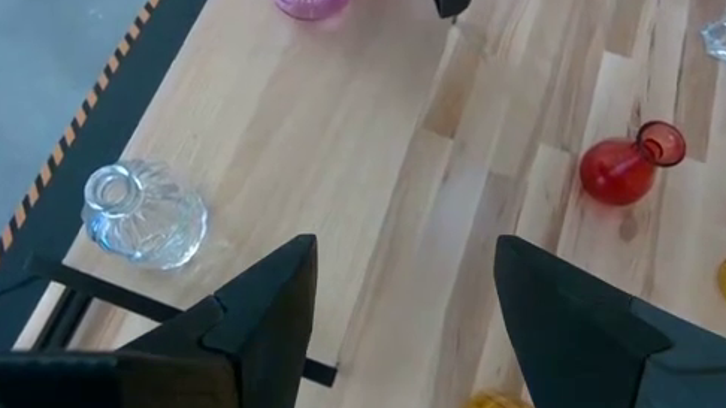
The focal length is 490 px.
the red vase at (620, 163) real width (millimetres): 56
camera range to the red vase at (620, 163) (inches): 17.8
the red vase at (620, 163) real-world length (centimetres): 10.2
